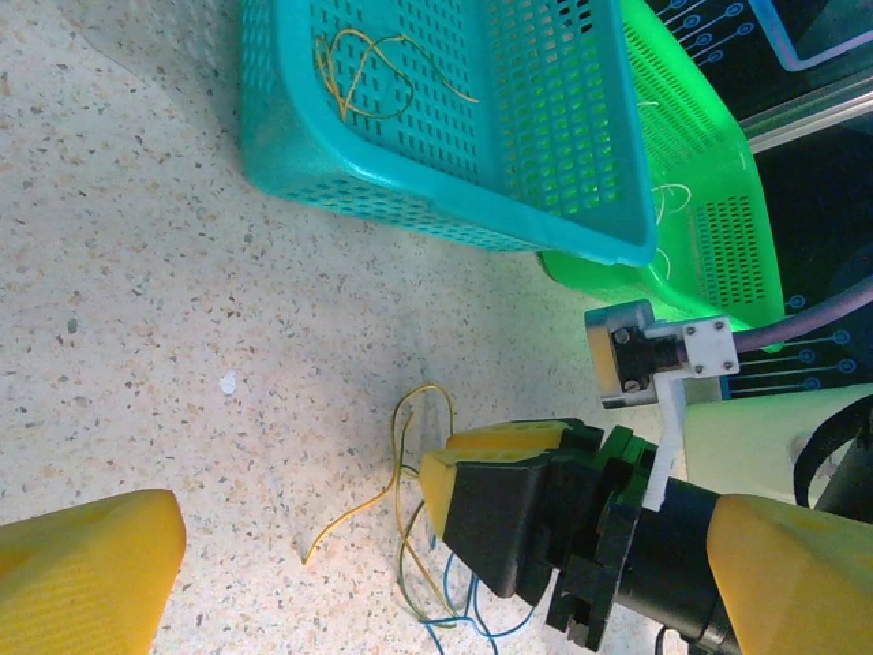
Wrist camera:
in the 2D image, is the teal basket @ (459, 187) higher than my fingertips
yes
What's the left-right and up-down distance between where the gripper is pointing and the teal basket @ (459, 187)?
right 5 millimeters / up 28 millimeters
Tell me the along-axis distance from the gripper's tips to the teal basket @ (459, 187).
138 millimeters
